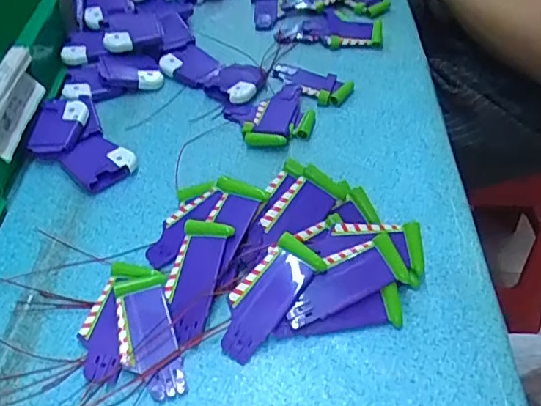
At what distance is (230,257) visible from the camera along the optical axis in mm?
395

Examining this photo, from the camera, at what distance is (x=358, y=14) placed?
67.2cm

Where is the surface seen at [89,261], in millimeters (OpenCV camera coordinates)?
(-140, 46, 425)

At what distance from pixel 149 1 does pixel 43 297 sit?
0.400 meters

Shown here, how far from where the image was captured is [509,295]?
106.5 cm

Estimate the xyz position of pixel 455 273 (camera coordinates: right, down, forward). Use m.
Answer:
(0.137, 0.052, 0.408)

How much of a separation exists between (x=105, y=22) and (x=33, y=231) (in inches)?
10.85

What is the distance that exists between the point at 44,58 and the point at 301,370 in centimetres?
42.9

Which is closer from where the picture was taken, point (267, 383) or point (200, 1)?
point (267, 383)

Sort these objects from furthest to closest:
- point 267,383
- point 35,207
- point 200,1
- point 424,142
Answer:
point 200,1
point 424,142
point 35,207
point 267,383

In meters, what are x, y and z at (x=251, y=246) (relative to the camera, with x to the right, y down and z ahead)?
(-0.014, 0.032, 0.406)

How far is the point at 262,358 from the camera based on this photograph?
36.6 cm

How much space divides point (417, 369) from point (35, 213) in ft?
1.070

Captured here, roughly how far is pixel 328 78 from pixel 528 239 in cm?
99.6

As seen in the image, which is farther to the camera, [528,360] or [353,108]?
[528,360]

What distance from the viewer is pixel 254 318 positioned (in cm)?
37.5

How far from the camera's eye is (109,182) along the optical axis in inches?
18.62

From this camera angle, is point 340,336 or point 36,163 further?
point 36,163

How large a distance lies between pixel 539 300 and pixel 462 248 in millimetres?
788

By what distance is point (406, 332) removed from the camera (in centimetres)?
37.8

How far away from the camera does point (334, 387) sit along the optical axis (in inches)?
13.86

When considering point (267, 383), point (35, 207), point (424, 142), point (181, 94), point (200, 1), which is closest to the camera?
point (267, 383)

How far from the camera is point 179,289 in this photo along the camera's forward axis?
39.3 cm
